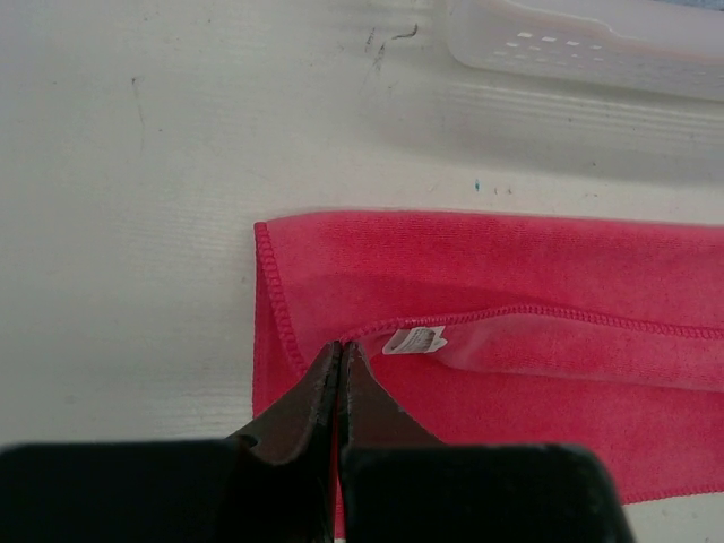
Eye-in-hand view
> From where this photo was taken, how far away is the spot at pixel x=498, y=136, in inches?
9.4in or so.
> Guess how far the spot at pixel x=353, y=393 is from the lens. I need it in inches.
It's 3.9in away.
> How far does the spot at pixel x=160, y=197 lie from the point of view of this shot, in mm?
218mm, roughly.
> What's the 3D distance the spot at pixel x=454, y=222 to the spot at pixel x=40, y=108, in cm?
About 21.2cm.
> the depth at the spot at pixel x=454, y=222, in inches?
8.9in.
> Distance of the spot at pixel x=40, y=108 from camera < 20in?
Yes
